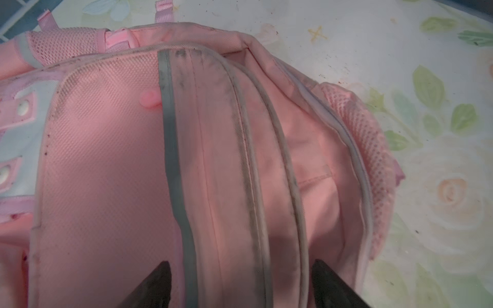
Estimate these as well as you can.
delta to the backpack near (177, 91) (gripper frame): 45 mm to the left, 76 mm up, 67 mm forward
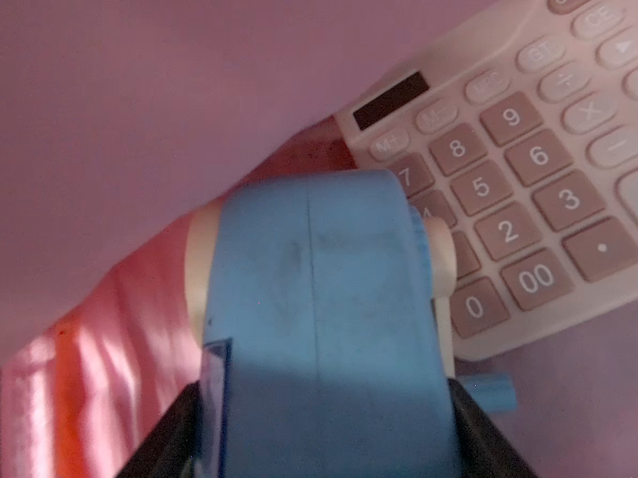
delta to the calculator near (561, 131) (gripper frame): 89 mm to the right, 47 mm up, 65 mm forward
